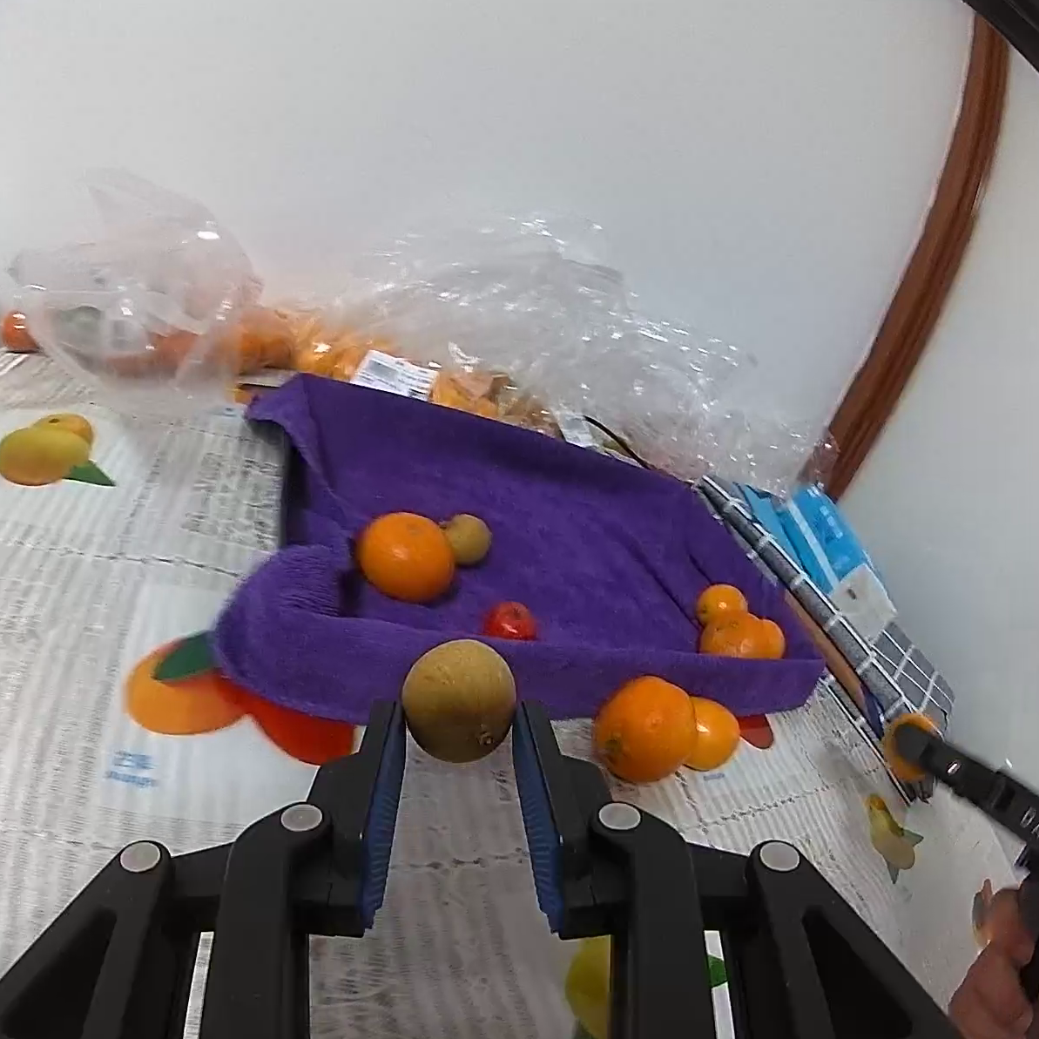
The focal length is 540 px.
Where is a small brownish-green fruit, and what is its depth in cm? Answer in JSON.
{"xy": [458, 691], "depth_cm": 11.2}
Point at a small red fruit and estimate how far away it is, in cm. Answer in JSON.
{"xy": [507, 621], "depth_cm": 22.1}
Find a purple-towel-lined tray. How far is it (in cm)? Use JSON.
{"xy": [608, 550], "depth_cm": 34.7}
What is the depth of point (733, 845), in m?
0.197
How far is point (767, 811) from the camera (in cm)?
22.1
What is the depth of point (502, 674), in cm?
11.7
